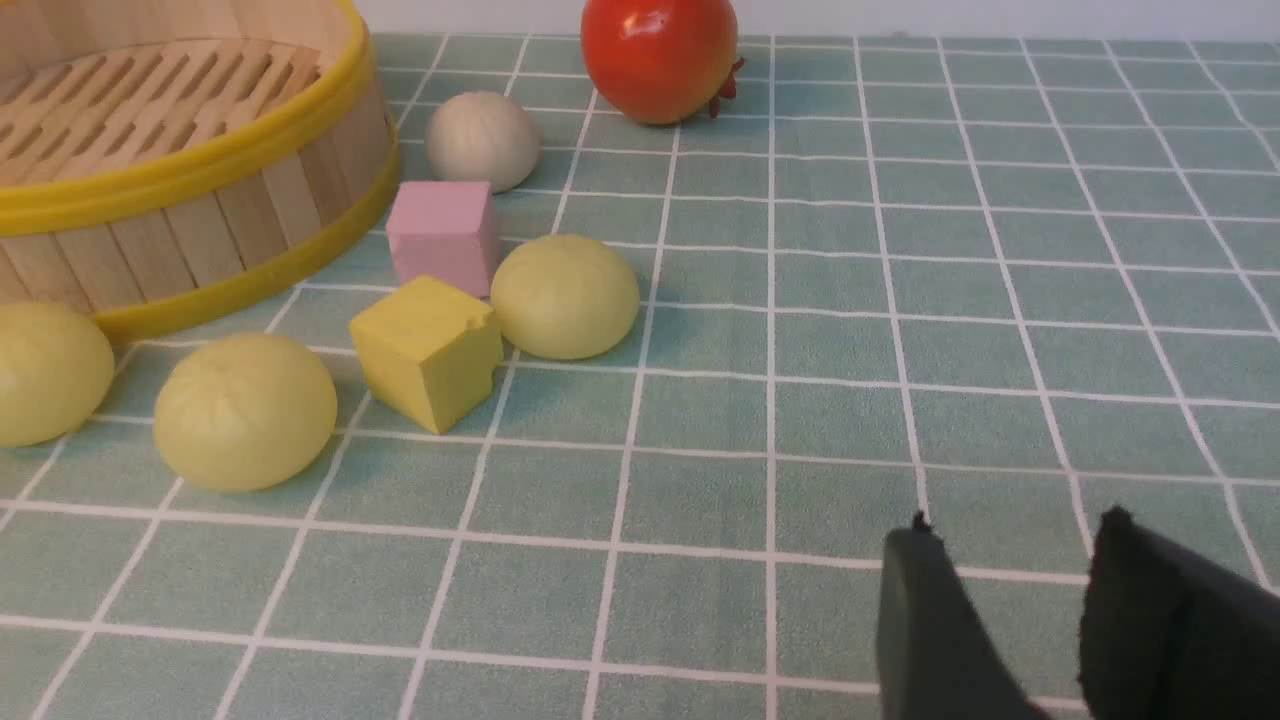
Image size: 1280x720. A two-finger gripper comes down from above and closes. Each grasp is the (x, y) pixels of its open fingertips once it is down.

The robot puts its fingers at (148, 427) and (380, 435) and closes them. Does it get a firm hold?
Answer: Yes

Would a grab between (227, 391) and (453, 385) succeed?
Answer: No

